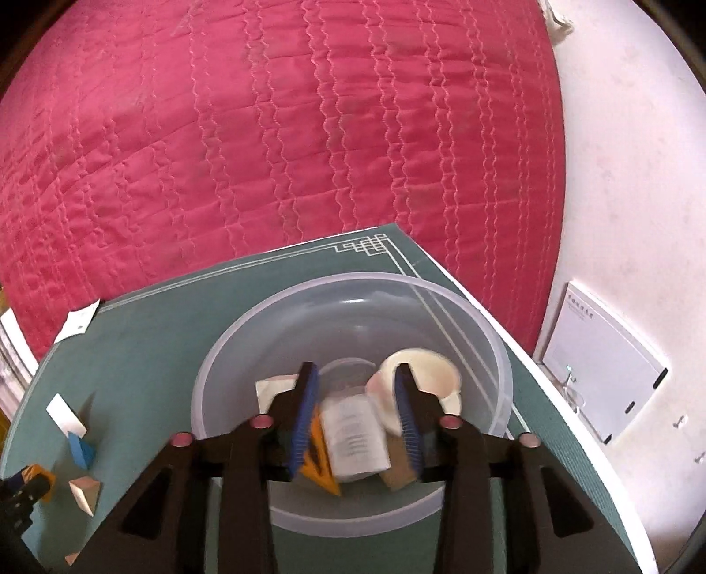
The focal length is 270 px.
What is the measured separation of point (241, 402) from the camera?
0.189 metres

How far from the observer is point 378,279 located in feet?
0.846

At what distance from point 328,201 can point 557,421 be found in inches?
17.11

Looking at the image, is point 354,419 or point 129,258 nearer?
point 354,419

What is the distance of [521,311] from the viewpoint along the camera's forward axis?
2.167 feet

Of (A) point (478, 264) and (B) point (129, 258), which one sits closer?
(B) point (129, 258)

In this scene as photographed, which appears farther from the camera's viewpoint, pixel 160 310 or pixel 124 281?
pixel 124 281

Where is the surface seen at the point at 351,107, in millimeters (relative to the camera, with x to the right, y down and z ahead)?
(-4, -306, 359)

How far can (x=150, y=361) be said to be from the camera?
0.248m

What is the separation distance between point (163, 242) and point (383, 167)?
0.415 meters

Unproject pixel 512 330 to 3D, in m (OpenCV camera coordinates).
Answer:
(0.460, 0.090, 0.689)

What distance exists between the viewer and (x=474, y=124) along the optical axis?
1.304ft

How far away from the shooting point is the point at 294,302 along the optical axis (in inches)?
10.03

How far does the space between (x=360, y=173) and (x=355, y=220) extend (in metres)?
0.084

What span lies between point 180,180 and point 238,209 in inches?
4.84

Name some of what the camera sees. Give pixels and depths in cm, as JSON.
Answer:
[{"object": "bowl", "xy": [446, 305], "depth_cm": 22.2}]

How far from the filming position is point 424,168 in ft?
1.426

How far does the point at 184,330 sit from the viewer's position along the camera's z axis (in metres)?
0.290
